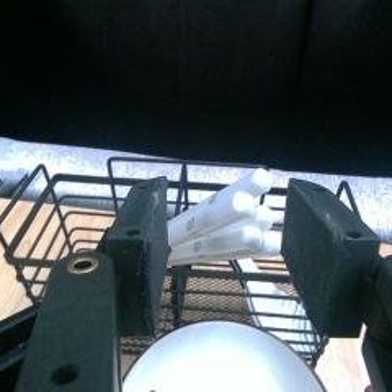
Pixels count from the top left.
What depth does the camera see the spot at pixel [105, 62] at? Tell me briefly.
1149 mm.
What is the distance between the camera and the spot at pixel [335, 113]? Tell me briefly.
About 1131 mm from the camera.
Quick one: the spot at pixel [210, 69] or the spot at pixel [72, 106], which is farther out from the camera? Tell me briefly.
the spot at pixel [72, 106]
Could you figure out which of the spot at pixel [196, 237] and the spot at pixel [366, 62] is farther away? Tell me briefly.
Probably the spot at pixel [366, 62].
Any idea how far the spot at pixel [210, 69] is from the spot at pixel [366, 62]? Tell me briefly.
Straight line: 457 mm.
